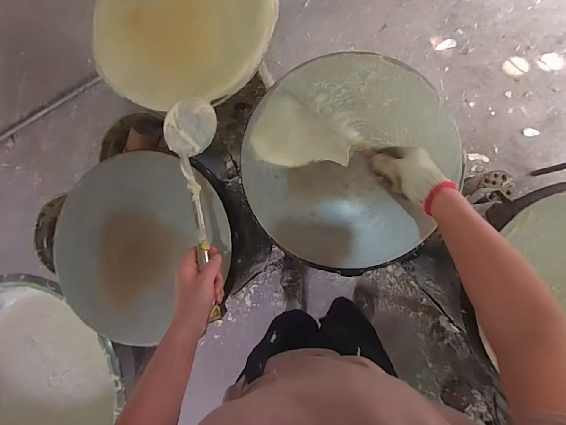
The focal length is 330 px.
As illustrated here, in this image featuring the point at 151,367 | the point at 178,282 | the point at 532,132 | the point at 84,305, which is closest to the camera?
the point at 151,367

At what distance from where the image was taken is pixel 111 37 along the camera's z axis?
659 mm

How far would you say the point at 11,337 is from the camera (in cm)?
89.6

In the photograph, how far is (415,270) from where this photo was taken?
103.4 cm

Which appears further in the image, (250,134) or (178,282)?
(250,134)

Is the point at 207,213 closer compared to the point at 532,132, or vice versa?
the point at 207,213

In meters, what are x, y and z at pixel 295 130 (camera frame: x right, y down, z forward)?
(0.022, -0.153, 0.607)

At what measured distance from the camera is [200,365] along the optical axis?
1437mm

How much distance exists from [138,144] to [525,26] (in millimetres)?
1572

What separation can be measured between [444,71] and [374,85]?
97.7 cm

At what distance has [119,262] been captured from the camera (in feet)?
2.15

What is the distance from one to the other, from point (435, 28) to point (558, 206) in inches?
44.54

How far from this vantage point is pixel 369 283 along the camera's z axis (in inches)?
53.80

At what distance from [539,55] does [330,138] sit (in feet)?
4.11

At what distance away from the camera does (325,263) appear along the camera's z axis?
0.62 metres

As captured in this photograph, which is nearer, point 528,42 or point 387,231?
point 387,231

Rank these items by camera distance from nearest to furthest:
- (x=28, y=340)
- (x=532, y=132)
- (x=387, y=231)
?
(x=387, y=231)
(x=28, y=340)
(x=532, y=132)

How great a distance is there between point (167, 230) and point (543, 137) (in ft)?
4.69

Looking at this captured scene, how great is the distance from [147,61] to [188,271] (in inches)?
18.97

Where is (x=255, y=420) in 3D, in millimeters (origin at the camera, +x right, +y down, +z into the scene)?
(-25, 187, 294)

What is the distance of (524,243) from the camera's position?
0.56 meters

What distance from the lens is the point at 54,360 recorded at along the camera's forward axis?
87.7 cm

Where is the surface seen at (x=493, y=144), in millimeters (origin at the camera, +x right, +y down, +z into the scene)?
(841, -273, 1304)
